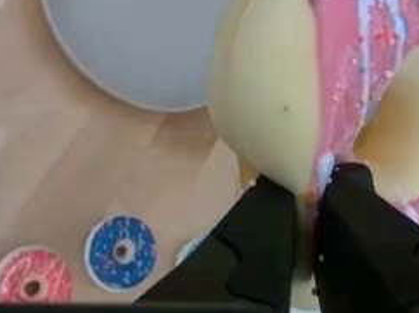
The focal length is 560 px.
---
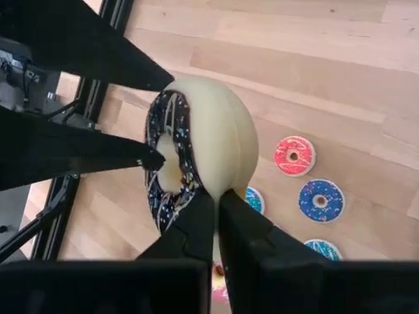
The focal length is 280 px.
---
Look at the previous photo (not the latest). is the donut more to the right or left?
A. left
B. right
A. left
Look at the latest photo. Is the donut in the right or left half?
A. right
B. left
A. right
